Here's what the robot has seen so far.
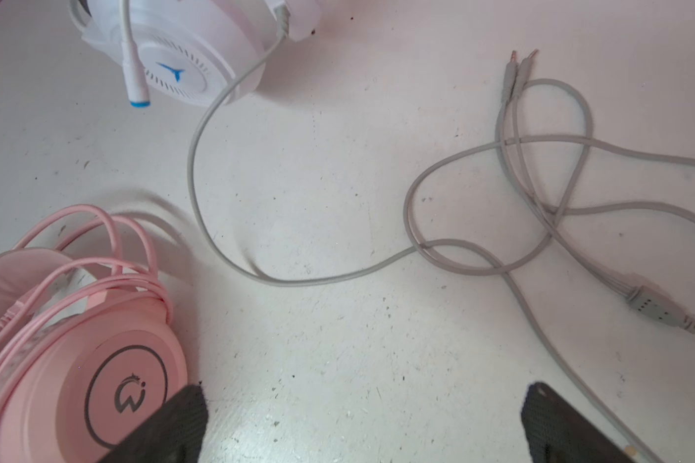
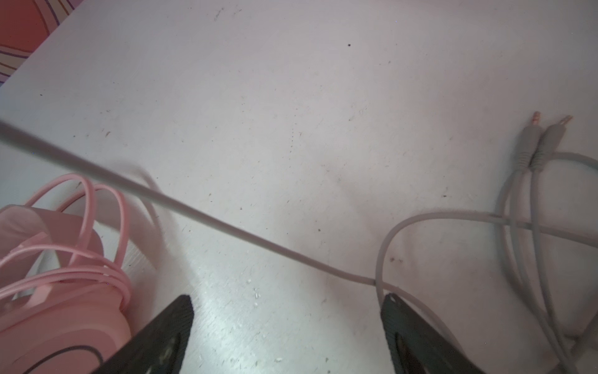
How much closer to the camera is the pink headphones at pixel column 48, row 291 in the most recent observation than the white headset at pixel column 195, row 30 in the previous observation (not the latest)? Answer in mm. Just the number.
82
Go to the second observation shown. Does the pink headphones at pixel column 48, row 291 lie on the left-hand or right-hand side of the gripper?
left
